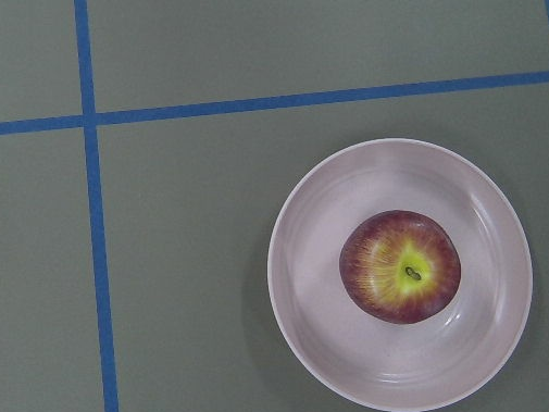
1. What's the distance to point x=194, y=257 from the camera position?
(A) 0.20 metres
(B) 0.39 metres
(C) 0.75 metres
(D) 0.11 metres
B
2. What depth does the camera see point x=441, y=83 at?
(A) 0.93 metres
(B) 0.43 metres
B
3. How far into the scene is point x=370, y=276, counting from the camera?
(A) 0.06 metres
(B) 0.34 metres
(C) 0.19 metres
(D) 0.11 metres
B
4. What depth does the camera see point x=234, y=239 at?
(A) 0.73 metres
(B) 0.39 metres
(C) 1.36 metres
B
5. Give the 3D distance separating point x=499, y=24 and point x=234, y=239.
(A) 0.61 metres
(B) 0.29 metres
B
6. I want to know how far point x=499, y=24 is from the camera.
(A) 0.22 metres
(B) 0.05 metres
(C) 0.11 metres
(D) 0.44 metres
D
7. Depth reading at point x=473, y=72?
(A) 0.84 metres
(B) 0.43 metres
B
